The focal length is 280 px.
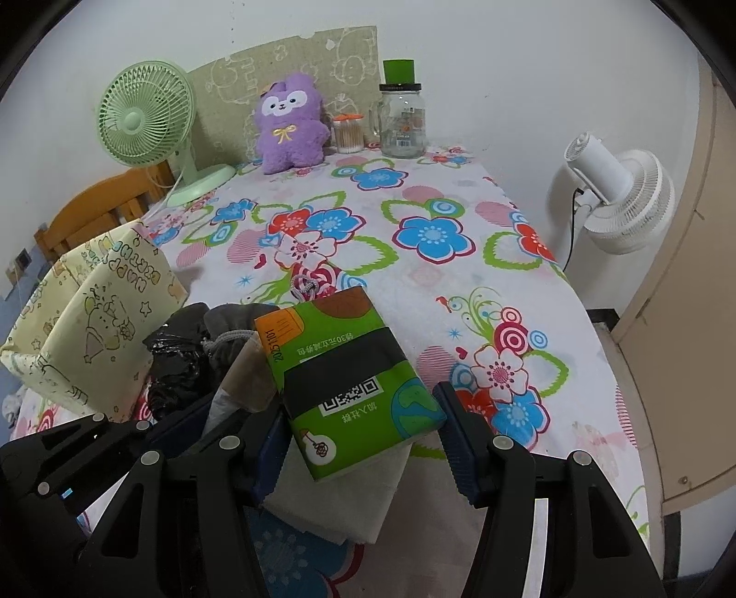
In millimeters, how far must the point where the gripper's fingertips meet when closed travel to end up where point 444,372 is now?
65

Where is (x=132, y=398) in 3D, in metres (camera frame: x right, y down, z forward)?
(-0.187, 0.067, 0.163)

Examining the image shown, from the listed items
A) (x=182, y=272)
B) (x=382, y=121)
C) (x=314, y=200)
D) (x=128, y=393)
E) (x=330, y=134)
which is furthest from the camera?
(x=330, y=134)

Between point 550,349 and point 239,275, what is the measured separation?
0.281 meters

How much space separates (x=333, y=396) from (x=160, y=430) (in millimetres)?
82

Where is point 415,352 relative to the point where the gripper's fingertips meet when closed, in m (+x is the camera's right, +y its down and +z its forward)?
(0.032, -0.012, 0.056)

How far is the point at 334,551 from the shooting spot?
0.107 meters

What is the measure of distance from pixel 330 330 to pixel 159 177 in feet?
2.486

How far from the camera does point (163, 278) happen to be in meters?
0.212

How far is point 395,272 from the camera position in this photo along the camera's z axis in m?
0.240

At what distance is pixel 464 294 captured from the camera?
216 millimetres

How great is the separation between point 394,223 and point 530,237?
15.3 cm

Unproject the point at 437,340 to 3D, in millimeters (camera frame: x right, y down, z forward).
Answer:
(49, 17, 190)

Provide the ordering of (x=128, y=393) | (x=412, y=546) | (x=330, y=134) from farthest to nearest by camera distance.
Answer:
1. (x=330, y=134)
2. (x=128, y=393)
3. (x=412, y=546)

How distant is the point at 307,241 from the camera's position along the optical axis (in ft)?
0.940

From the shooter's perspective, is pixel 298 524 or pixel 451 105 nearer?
pixel 298 524

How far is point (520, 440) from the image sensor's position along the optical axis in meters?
0.136

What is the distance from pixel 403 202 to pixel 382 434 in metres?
0.299

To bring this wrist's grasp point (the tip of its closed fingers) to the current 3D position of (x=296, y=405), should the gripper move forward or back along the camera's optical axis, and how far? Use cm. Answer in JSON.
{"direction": "back", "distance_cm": 3.5}

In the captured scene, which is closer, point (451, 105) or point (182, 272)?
point (182, 272)

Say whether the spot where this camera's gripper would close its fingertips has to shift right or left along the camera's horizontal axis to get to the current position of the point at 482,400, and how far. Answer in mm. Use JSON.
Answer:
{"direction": "right", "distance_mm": 70}

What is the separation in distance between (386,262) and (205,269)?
199mm

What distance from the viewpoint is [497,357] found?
6.91 inches

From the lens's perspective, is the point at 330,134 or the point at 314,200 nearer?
the point at 314,200

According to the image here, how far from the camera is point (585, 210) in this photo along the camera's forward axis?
46.7 cm

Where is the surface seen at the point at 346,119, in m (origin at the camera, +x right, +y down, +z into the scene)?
(-0.036, -0.360, 0.430)

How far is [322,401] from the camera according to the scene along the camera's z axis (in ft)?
0.311
